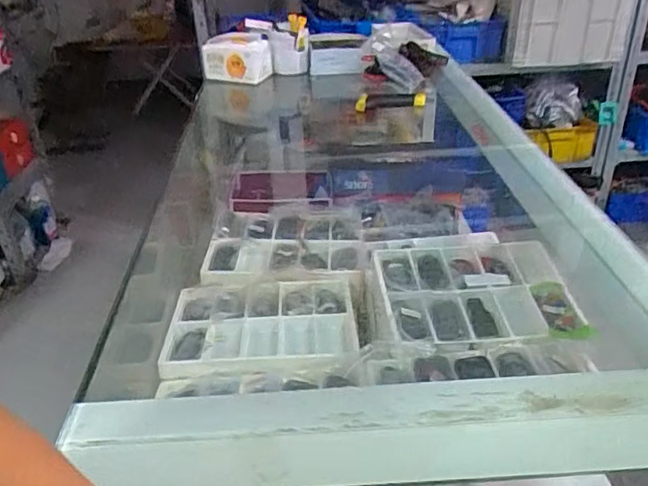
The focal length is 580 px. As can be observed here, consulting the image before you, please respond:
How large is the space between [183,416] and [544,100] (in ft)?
6.542

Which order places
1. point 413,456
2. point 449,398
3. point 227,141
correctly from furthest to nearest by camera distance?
point 227,141 → point 449,398 → point 413,456

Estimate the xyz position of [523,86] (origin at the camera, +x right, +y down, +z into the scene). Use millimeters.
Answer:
(707, -555, 2060)

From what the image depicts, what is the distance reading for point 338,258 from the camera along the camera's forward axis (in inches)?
35.11

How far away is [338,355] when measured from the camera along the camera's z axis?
0.688 meters

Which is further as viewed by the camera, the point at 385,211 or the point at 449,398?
the point at 385,211

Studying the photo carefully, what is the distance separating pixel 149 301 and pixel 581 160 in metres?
1.840

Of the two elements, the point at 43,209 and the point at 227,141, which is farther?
the point at 43,209

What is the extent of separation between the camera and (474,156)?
6.518ft

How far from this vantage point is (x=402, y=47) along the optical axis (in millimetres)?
1206

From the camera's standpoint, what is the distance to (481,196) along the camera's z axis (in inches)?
86.32

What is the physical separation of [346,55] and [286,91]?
6.21 inches

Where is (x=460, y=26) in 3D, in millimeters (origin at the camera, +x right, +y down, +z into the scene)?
(458, -727, 1950)

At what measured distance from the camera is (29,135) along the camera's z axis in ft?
7.242

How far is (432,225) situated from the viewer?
1112 millimetres

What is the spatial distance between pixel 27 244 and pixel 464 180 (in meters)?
1.659

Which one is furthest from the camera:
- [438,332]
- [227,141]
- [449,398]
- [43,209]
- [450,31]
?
[43,209]

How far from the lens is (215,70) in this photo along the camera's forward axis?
3.834 feet

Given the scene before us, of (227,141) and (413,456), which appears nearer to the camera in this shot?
(413,456)

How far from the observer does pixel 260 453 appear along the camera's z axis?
413 mm

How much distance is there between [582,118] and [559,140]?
0.109 metres

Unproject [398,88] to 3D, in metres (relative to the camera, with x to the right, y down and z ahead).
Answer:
(0.152, -0.315, 1.187)

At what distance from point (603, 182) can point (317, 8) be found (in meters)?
1.418
